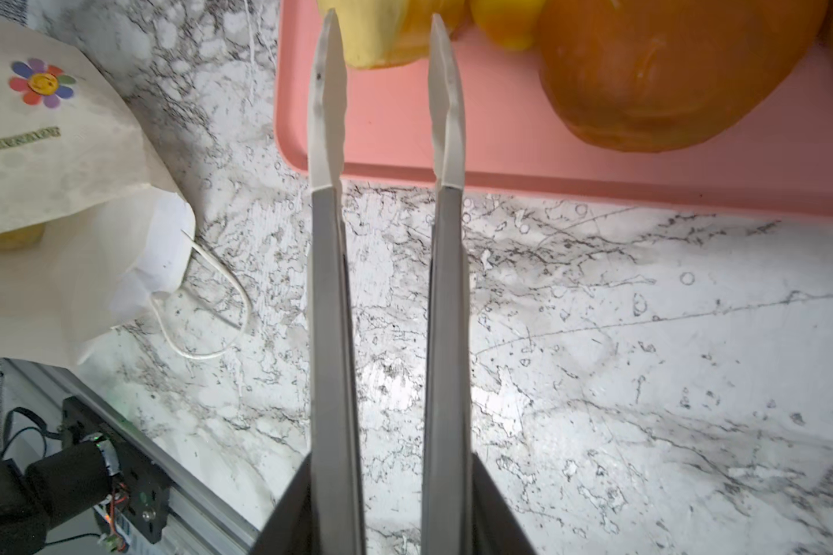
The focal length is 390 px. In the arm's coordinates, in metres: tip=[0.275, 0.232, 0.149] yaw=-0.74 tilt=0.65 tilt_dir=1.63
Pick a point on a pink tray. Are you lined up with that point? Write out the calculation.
Pink tray: pixel (814, 156)
Going straight down, the gripper lands at: (391, 476)
Gap right in the image ≈ 0.119 m
Gap up in the image ≈ 0.084 m
Image right, in the arm's axes = (cos(yaw), sin(yaw)) = (cos(-0.74), sin(-0.74)) = (0.738, -0.674)
Image up, in the arm's axes = (-sin(yaw), cos(yaw)) = (0.674, 0.738)
Move = gap right · image right + gap up · image up = 0.119 · (0.738, -0.674) + 0.084 · (0.674, 0.738) = (0.144, -0.018) m
Goal = tip + move = (0.275, 0.232) + (0.144, -0.018) = (0.419, 0.214) m
Distance to move = √(0.144² + (-0.018)²) = 0.145 m
Lined up (within 0.02 m)? 0.145 ≥ 0.02, so no
